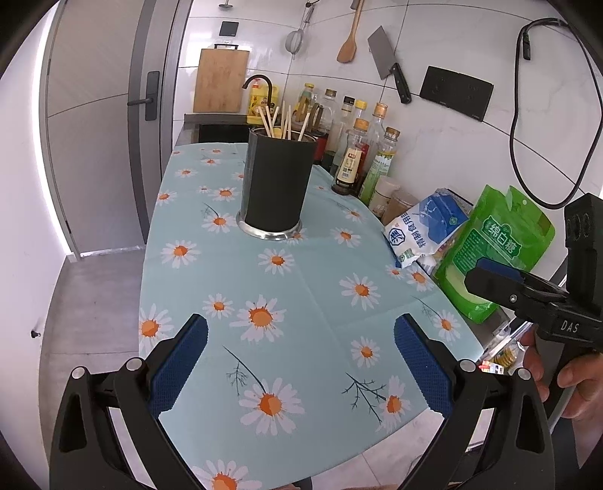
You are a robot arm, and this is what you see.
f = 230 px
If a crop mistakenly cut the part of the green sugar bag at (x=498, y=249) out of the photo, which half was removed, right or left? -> right
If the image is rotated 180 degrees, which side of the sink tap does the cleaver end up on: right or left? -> left
